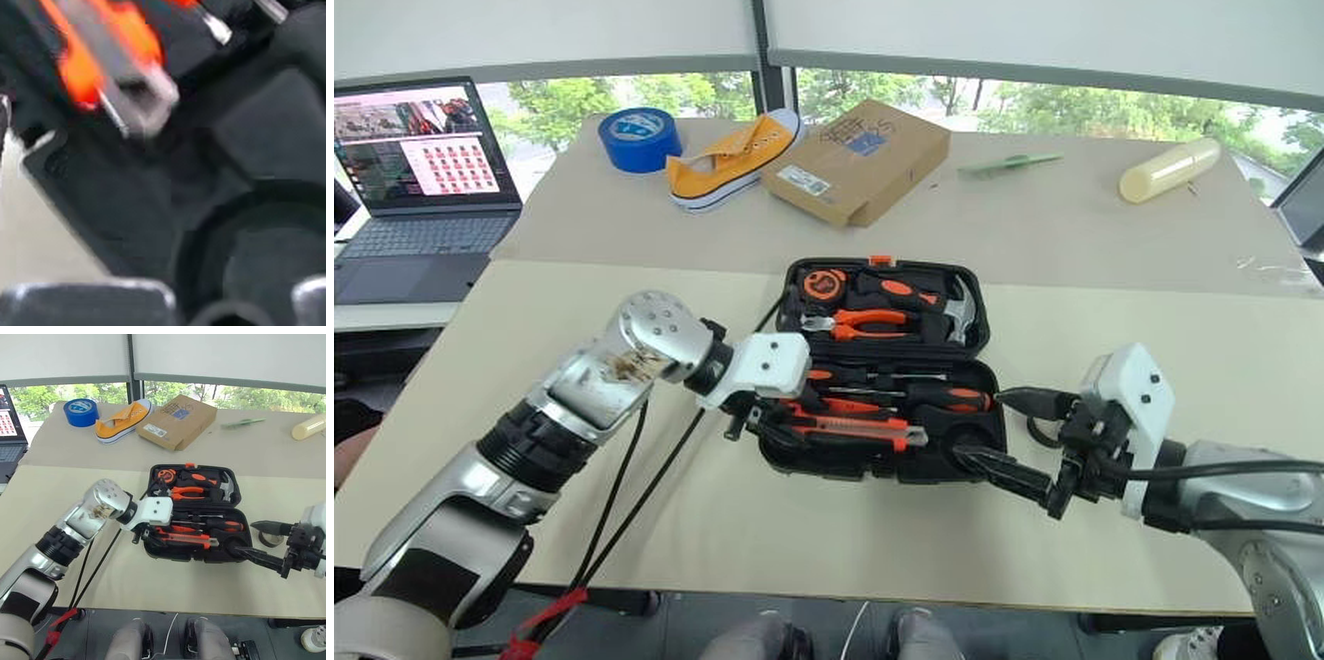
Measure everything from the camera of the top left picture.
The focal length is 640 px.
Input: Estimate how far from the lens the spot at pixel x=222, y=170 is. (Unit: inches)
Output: 7.5 in
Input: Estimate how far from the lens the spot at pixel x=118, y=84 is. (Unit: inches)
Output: 7.3 in
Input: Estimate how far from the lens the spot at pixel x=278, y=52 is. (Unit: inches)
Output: 8.1 in
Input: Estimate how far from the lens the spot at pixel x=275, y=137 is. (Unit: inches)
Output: 7.3 in
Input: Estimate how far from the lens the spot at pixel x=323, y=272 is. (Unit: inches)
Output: 6.8 in
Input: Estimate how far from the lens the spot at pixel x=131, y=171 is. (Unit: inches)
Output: 7.4 in
